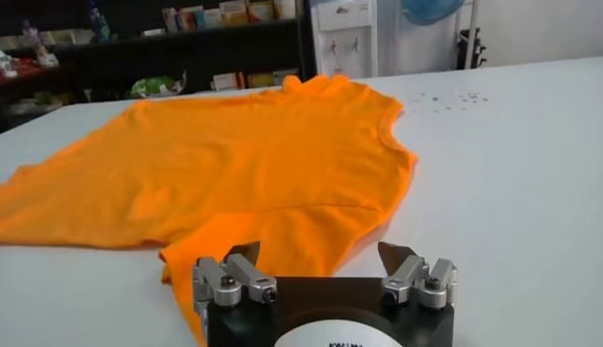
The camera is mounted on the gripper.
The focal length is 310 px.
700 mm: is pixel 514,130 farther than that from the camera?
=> no
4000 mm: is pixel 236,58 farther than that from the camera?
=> no
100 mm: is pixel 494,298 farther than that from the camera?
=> yes
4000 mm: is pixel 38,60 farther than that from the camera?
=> no
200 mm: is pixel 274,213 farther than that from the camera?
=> yes
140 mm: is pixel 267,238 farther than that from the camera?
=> yes
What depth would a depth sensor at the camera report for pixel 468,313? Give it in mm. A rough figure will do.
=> 187 mm
